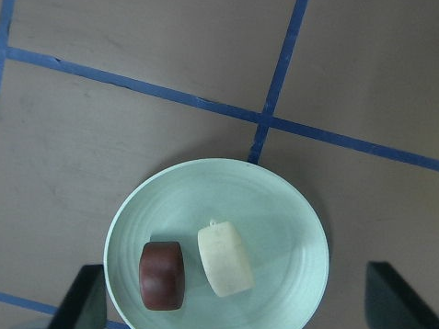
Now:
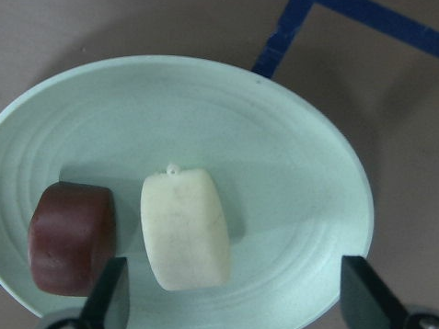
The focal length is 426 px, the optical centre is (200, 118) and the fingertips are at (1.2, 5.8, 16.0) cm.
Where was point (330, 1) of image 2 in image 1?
[277, 125]
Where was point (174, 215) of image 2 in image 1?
[216, 243]
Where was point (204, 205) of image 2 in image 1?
[232, 236]
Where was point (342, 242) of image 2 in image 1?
[316, 258]
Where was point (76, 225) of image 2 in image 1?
[164, 262]
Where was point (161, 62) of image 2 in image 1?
[200, 162]
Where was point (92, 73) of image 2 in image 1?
[169, 172]
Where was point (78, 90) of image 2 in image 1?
[160, 185]
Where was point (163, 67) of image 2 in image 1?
[201, 166]
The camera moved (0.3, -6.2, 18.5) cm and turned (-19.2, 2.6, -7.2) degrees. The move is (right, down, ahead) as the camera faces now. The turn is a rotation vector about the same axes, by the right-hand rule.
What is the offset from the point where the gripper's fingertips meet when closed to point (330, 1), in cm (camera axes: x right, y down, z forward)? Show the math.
Same point in image 1: (277, 125)
Lens distortion: small
With the camera's turn undone = (277, 125) rotated by (19.2, -2.6, 7.2) degrees = (268, -13)
Disparity in x = 268 − 330 = -62 px
Pixels from centre = 268 − 200 = 68 px
Depth = (focal length × move right − pixels from centre × move ahead) ÷ disparity = (426 × 0.3 − 68 × 18.5) ÷ (-62) = (127.8 − 1258) ÷ (-62) = -1130.2 ÷ (-62) = 18.2 cm
Right of the camera = (x − centre x) × depth ÷ focal length = (330 − 200) × 18.2 ÷ 426 = 5.6 cm
Down from the camera = (y − centre y) × depth ÷ focal length = (1 − 118) × 18.2 ÷ 426 = -5.0 cm
Offset = (right, down, depth) − fingertips = (5.6, -5.0, 18.2) − (1.2, 5.8, 16.0) = (4.4, -10.8, 2.2) cm
Is that point where the fingertips would close? no
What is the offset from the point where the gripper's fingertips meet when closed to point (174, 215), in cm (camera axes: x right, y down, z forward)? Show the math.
Same point in image 1: (216, 243)
Lens distortion: small
With the camera's turn undone = (216, 243) rotated by (19.2, -2.6, 7.2) degrees = (190, 97)
Disparity in y = 97 − 215 = -118 px
Pixels from centre = 97 − 118 = -21 px
Depth = (focal length × move down − pixels from centre × move ahead) ÷ disparity = (426 × (-6.2) − (-21) × 18.5) ÷ (-118) = (-2641.2 − (-388.5)) ÷ (-118) = -2252.7 ÷ (-118) = 19.1 cm
Right of the camera = (x − centre x) × depth ÷ focal length = (174 − 200) × 19.1 ÷ 426 = -1.2 cm
Down from the camera = (y − centre y) × depth ÷ focal length = (215 − 118) × 19.1 ÷ 426 = 4.3 cm
Offset = (right, down, depth) − fingertips = (-1.2, 4.3, 19.1) − (1.2, 5.8, 16.0) = (-2.4, -1.5, 3.1) cm
Is that point where the fingertips would close? no
